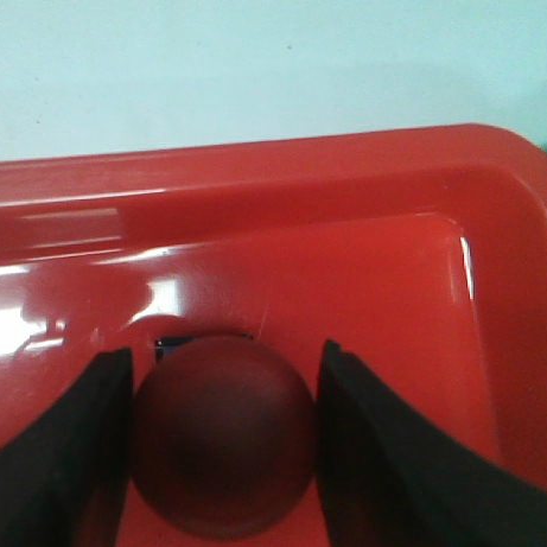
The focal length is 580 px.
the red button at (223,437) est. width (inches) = 1.4
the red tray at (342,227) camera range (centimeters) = 20.6
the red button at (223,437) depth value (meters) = 0.107
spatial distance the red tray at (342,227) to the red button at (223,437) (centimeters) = 11.6
